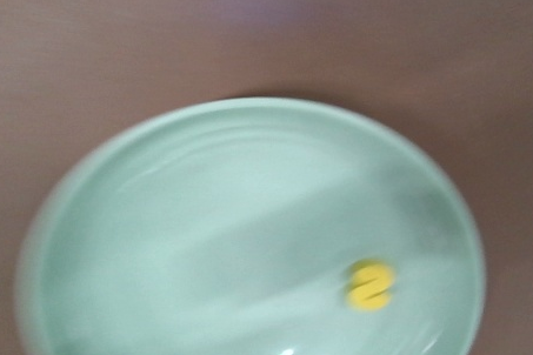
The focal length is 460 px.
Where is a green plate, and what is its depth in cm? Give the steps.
Location: (166, 234)
Edge pixels: (15, 288), (484, 288)
Span in pixels = 484 − 15 = 469 px
Actual span ≈ 21.5 cm
Depth = focal length × actual span ÷ span in pixels = 460 × 21.5 ÷ 469 = 21.1 cm
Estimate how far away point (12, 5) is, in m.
0.163
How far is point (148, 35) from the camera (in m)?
0.172
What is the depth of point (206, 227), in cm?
20.3
